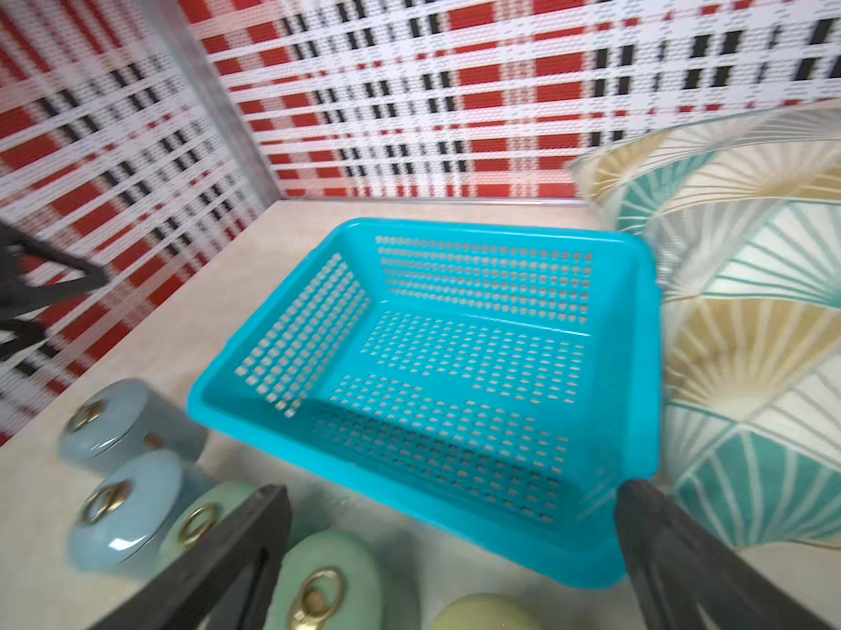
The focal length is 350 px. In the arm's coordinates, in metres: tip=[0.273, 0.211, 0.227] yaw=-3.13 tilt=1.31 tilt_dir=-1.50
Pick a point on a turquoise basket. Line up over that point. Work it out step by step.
Turquoise basket: at (619, 284)
Going straight down, the gripper lands at: (502, 617)
Gap right in the picture ≈ 0.136 m
Gap up in the picture ≈ 0.228 m
Picture right, in the arm's axes = (cos(yaw), sin(yaw)) = (cos(-3.13), sin(-3.13)) = (-1.000, -0.012)
Picture up, in the arm's axes = (-sin(yaw), cos(yaw)) = (0.012, -1.000)
Move = gap right × picture right + gap up × picture up = 0.136 × (-1.000, -0.012) + 0.228 × (0.012, -1.000) = (-0.133, -0.230) m
Target = tip + move = (0.273, 0.211) + (-0.133, -0.230) = (0.140, -0.019) m
Length of the move = √((-0.133)² + (-0.230)²) = 0.266 m
Lined up before moving (within 0.02 m)? 0.266 ≥ 0.02, so no
